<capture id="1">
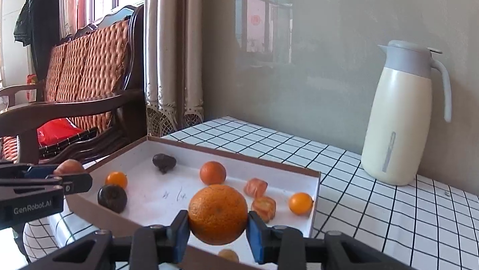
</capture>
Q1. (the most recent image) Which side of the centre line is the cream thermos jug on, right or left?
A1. right

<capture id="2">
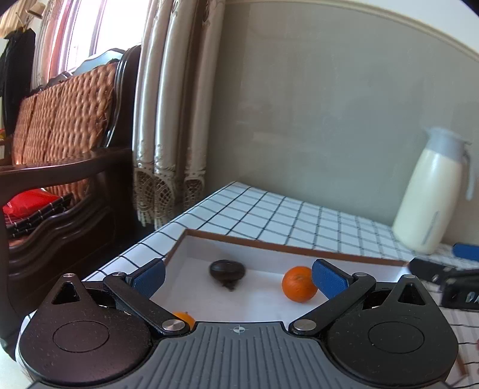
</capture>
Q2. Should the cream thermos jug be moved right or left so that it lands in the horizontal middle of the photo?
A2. left

